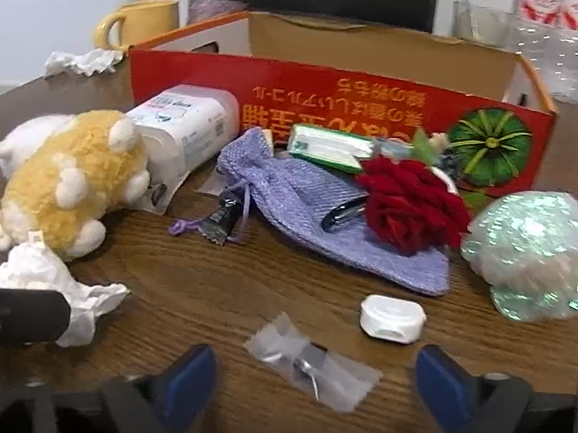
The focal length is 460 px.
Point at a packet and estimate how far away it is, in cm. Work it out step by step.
Pixel: (314, 361)
Edge pixels: (257, 331), (365, 397)
Size in the image = √((365 − 257)² + (397 − 331)²) = 127 px
True size ≈ 4.9 cm
Distance = focal length × true size / size in the image = 460 × 4.9 / 127 = 17.7 cm
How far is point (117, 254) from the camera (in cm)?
23.1
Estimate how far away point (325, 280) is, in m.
0.226
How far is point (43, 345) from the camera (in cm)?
17.5
